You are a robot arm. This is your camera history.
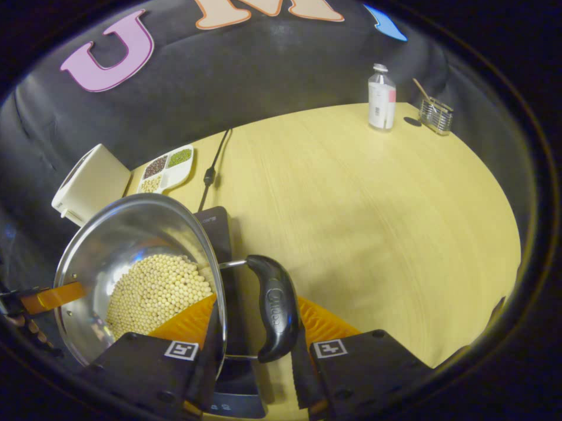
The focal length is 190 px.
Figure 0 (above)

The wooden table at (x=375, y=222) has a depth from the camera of 9.7 in.
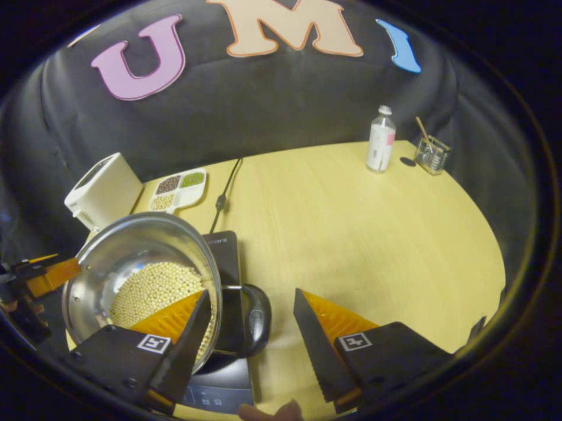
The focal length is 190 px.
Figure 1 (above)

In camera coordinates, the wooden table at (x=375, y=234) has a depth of 12.5 in.
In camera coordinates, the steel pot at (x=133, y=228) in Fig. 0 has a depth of 7.1 in.
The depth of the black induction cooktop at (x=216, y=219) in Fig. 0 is 8.8 in.
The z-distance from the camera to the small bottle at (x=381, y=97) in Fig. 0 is 10.9 in.
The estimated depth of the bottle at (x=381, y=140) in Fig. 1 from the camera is 14.4 in.
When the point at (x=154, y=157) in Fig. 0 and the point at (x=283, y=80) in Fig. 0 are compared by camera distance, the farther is the point at (x=154, y=157) in Fig. 0.
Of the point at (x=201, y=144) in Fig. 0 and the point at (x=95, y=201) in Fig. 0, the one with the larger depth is the point at (x=201, y=144) in Fig. 0.
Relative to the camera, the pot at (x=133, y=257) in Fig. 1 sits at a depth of 8.6 in.
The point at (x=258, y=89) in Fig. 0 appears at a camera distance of 14.6 in.
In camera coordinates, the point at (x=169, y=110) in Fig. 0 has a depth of 13.9 in.
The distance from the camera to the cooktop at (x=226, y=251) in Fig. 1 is 10.1 in.
